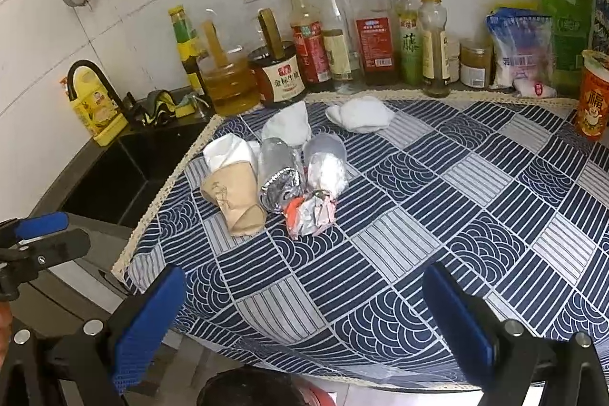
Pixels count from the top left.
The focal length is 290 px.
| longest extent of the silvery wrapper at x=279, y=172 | 0.088 m |
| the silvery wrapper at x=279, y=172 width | 0.054 m |
